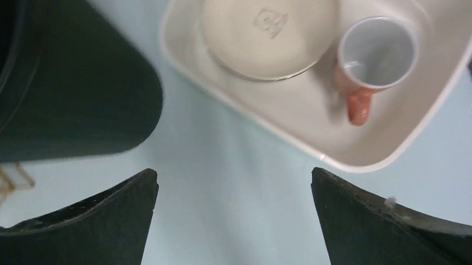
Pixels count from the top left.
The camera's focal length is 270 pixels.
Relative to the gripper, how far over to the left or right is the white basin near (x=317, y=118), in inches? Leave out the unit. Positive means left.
-4.9
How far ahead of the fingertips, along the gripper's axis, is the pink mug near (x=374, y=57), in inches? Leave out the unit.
9.5
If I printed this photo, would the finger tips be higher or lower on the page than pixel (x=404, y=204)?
higher
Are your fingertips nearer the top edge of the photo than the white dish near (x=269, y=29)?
no
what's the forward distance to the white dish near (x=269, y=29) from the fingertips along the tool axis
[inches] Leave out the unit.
12.5
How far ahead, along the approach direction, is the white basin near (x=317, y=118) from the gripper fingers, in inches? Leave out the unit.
7.8
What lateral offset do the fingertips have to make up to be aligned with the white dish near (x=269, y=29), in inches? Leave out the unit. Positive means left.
-2.1
